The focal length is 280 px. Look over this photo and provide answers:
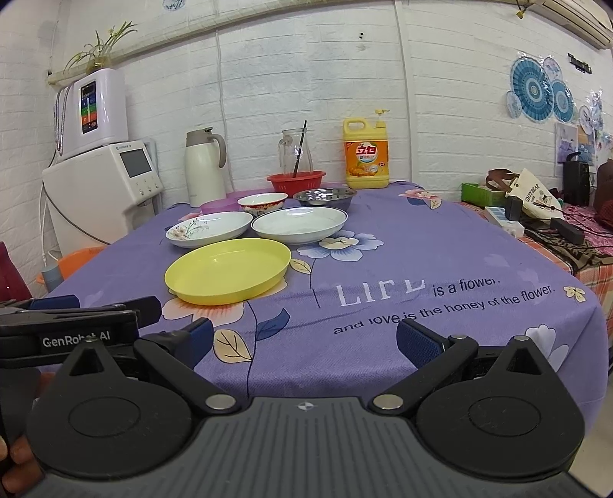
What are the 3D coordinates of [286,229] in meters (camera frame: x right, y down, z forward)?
(-0.038, -0.038, 0.539)

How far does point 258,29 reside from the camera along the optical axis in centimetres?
78.9

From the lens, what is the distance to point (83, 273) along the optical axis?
436 mm

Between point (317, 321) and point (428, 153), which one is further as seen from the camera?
point (428, 153)

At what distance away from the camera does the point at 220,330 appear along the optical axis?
250 mm

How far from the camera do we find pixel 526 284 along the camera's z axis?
0.273m

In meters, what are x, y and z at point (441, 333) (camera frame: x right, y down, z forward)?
(0.125, 0.078, 0.236)

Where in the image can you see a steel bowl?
[323, 196]

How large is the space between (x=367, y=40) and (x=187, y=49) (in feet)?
2.162

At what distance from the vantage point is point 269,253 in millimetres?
431

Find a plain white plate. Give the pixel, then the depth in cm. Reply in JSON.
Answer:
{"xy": [299, 225], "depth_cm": 55.1}

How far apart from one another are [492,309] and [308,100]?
888 millimetres

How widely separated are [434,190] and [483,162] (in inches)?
10.41

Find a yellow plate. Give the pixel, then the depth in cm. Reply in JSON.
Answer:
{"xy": [227, 269], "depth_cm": 40.2}

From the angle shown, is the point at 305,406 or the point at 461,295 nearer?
the point at 305,406

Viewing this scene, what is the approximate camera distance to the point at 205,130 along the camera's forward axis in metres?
0.829

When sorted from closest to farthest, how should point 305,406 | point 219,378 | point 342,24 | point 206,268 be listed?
1. point 305,406
2. point 219,378
3. point 206,268
4. point 342,24

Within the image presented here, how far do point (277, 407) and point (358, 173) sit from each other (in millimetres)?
894

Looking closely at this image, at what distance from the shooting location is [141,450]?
0.117 ft

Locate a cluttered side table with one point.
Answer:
(555, 226)

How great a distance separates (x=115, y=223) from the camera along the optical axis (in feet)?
2.608

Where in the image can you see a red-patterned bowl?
(263, 202)

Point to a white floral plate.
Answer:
[208,228]
